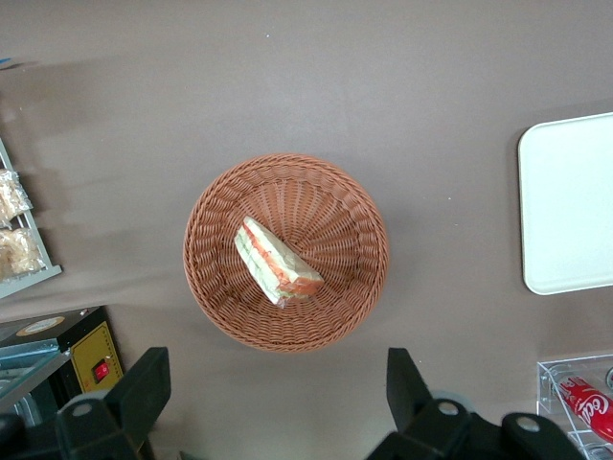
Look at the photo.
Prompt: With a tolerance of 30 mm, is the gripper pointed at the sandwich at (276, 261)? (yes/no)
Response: No.

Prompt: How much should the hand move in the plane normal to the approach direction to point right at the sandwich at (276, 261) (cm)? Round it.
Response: 3 cm to the left; 3 cm down.

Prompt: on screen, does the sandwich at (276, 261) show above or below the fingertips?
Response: Above.

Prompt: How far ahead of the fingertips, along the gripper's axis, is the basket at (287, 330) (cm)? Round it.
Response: 39 cm.

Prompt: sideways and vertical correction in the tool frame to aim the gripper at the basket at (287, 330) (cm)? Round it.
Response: 2 cm to the left; 16 cm down.

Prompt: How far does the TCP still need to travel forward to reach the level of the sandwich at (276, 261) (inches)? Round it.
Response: 12 in.

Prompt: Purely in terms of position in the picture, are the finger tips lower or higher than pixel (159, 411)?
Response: Higher.

